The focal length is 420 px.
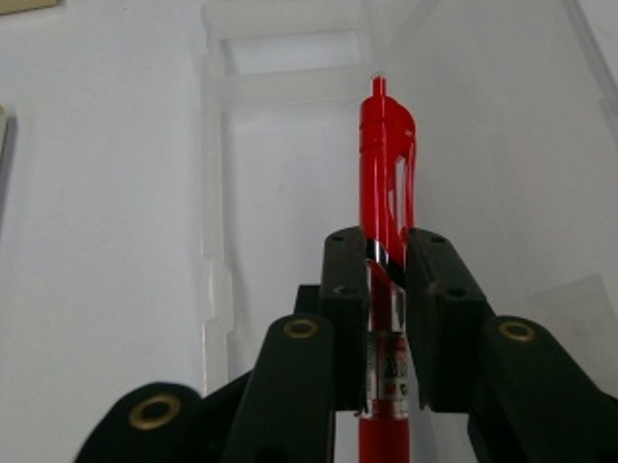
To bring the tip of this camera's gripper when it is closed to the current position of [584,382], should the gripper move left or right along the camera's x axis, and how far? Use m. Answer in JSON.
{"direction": "right", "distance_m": 0.019}

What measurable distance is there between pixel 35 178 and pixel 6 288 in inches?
1.80

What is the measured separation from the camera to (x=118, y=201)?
0.568 ft

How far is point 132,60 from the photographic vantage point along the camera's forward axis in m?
0.199

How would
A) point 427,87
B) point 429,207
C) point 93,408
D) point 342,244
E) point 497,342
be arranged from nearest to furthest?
point 497,342 → point 342,244 → point 93,408 → point 429,207 → point 427,87

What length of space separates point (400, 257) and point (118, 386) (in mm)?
112

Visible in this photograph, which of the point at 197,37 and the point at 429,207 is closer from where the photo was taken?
the point at 429,207

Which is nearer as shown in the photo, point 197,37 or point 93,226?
point 93,226

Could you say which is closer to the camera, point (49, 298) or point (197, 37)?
point (49, 298)

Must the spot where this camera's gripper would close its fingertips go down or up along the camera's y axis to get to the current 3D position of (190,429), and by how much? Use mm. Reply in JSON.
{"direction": "down", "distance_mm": 18}

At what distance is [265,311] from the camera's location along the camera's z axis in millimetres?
153

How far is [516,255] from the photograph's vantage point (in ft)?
0.511

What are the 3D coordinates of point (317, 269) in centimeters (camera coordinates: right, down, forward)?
(0.4, 1.4, 15.8)

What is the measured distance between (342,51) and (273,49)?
3.3 centimetres

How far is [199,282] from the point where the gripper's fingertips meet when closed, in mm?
76

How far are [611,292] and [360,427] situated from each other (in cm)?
12.4

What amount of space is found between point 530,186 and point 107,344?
6.78 inches

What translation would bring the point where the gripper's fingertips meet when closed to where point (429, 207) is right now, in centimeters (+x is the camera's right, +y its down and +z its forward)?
(3.1, -1.6, 5.4)

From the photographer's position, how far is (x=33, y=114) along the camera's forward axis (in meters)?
0.191

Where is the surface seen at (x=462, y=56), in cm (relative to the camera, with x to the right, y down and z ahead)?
(7.3, -8.3, 19.2)

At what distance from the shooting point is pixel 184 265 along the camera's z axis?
0.162 meters

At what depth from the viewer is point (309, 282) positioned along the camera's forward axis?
156 millimetres

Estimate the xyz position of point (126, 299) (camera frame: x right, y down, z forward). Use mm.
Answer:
(-66, 25, 158)

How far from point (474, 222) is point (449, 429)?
0.254ft

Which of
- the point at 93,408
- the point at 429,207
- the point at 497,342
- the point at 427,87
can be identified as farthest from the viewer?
the point at 427,87

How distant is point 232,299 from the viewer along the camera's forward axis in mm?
156

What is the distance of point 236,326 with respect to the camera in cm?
15.2
